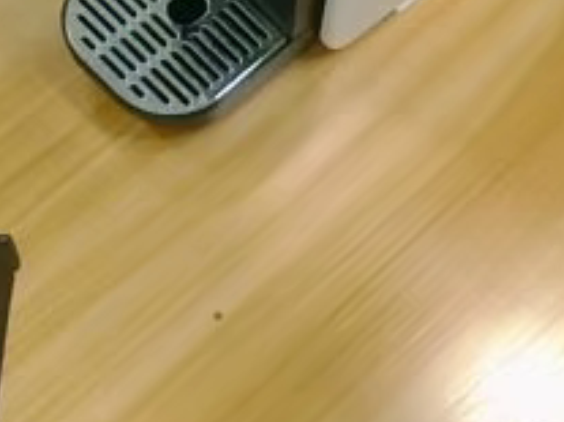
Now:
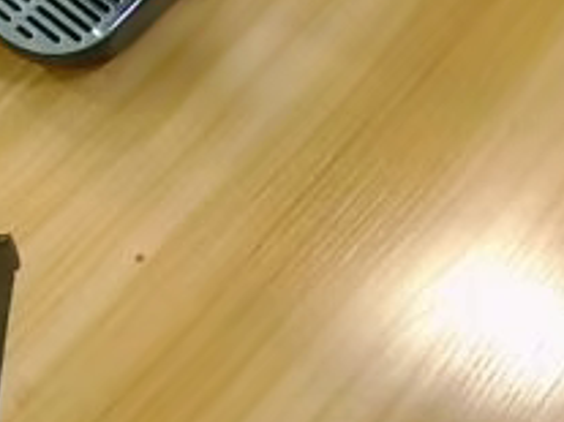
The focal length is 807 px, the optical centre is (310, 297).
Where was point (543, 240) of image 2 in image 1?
out of view
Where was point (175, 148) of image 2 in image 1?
[263, 213]
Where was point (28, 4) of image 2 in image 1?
[143, 65]
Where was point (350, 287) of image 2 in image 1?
[418, 366]
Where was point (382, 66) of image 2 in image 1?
[468, 155]
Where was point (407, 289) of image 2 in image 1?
[473, 375]
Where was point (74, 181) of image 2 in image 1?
[164, 235]
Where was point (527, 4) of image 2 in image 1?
out of view
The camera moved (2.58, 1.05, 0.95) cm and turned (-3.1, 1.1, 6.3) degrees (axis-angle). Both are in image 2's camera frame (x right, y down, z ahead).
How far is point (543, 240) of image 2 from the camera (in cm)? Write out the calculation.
Match in image 1: out of view, so can't triangulate
Estimated depth: about 36.3 cm
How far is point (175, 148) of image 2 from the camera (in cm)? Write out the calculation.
Match in image 1: (263, 213)
Lens distortion: small
Corrected for the turn = (263, 213) rotated by (3.1, -1.1, -6.3) degrees = (236, 175)
Shift in x = 236 - 175 = 61 px
Pixels from centre = 236 - 310 = -74 px
Depth = (focal length * move right - pixels from centre * move ahead) / shift = (807 * 2.58 - (-74) * 0.95) / 61 = (2082.06 - (-70.3)) / 61 = 2152.36 / 61 = 35.3 cm
